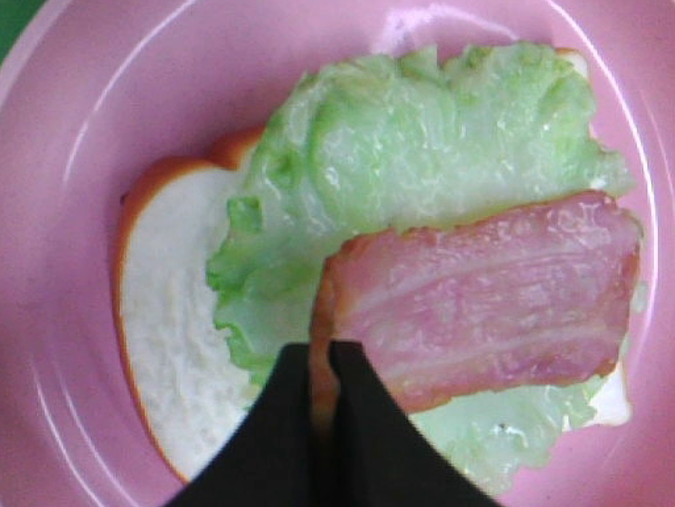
Tell me how far into the scene the spot at [149, 339] sits, measured from the camera. In inches, please.
The camera is 5.8 inches from the spot at [149, 339].
The spot at [545, 483]: how much farther than the spot at [320, 53] in inches?
That's about 1.7 inches.
Can you tell if the spot at [86, 423] is more than 4.5 inches away from the camera?
yes
How far away does the spot at [280, 108] sit from the point where this was shot in inches?
Looks like 5.8 inches.
What's the distance from my viewpoint to the spot at [461, 3] in inches?
Maybe 6.6 inches.
distance camera the spot at [200, 48]
In inches, please.
I'd say 6.1 inches.
